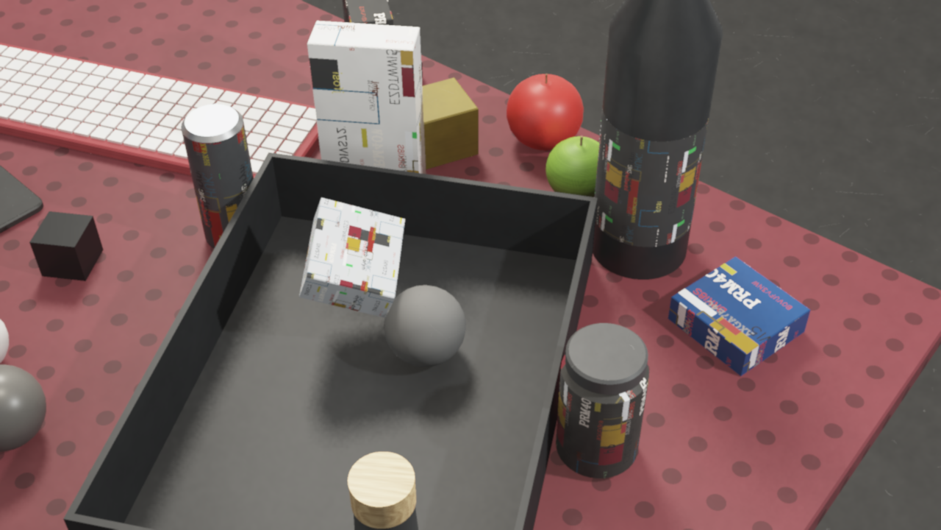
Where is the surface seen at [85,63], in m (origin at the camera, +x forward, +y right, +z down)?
(1.266, -0.416, -0.217)

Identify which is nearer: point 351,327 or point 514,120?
point 351,327

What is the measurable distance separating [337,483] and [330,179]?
299mm

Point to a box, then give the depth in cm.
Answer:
(738, 315), 97.3 cm

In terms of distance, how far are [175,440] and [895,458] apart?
111.9 centimetres

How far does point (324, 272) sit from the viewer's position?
3.016ft

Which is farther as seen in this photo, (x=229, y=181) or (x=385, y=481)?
(x=229, y=181)

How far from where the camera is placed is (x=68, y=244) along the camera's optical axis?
40.25 inches

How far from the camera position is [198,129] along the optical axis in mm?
988

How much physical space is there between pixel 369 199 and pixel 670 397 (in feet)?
1.07

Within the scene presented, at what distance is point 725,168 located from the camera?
2.12 meters

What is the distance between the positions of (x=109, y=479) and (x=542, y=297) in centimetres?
39.5

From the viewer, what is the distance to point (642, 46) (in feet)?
2.91

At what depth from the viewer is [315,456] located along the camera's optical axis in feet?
2.96

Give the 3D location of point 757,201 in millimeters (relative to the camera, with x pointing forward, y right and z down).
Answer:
(2053, 503, -112)

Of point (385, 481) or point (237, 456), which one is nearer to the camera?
point (385, 481)

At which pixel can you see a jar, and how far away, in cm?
(601, 400), 82.2 cm

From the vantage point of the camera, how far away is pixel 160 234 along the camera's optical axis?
3.585 feet

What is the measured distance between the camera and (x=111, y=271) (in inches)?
41.63
